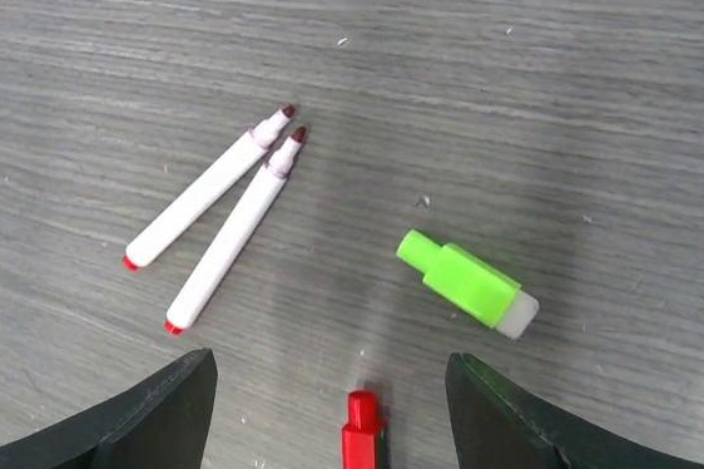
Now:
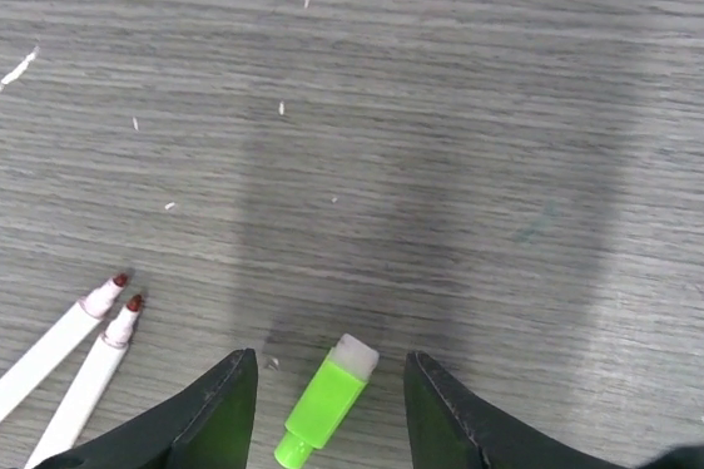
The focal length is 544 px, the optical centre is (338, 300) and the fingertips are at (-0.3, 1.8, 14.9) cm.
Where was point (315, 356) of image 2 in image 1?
[466, 196]
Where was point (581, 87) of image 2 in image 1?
out of view
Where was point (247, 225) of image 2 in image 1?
[415, 59]
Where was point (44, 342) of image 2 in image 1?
[208, 174]
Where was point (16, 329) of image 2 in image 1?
[187, 164]
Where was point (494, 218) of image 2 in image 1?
[685, 46]
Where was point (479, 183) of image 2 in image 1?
[673, 7]
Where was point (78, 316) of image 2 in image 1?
[245, 145]
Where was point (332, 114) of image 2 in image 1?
out of view
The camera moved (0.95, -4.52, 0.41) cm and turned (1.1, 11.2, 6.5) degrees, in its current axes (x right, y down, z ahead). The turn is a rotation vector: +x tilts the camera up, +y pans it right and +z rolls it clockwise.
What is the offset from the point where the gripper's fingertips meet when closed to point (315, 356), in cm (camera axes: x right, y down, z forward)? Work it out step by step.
In image 1: (466, 196)
Lens distortion: small
Without the rotation = (466, 196) rotated by (-1.1, -11.2, -6.5) degrees = (346, 202)
Shift in y = 202 - 356 = -154 px
Pixels from centre = 202 - 300 = -98 px
Depth = (focal length · move down - pixels from centre · move ahead) / shift = (544 · (-4.52) - (-98) · 0.41) / (-154) = (-2458.88 - (-40.18)) / (-154) = -2418.7 / (-154) = 15.7 cm
Right of the camera = (x - centre x) · depth / focal length = (315 - 338) · 15.7 / 544 = -0.7 cm
Down from the camera = (y - centre y) · depth / focal length = (356 - 300) · 15.7 / 544 = 1.6 cm
Offset = (right, down, depth) - fingertips = (-0.7, 1.6, 15.7) - (-0.3, 1.8, 14.9) = (-0.4, -0.2, 0.8) cm
Would closing now pinch that exact spot? maybe
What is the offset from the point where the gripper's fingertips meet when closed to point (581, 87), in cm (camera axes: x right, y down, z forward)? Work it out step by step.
In image 1: out of view, so can't triangulate
Estimated depth ≈ 13.0 cm
Right of the camera = (x - centre x) · depth / focal length = (581 - 338) · 13.0 / 544 = 5.8 cm
Down from the camera = (y - centre y) · depth / focal length = (87 - 300) · 13.0 / 544 = -5.1 cm
Offset = (right, down, depth) - fingertips = (5.8, -5.1, 13.0) - (-0.3, 1.8, 14.9) = (6.1, -6.9, -1.9) cm
Would closing now pinch that exact spot? no
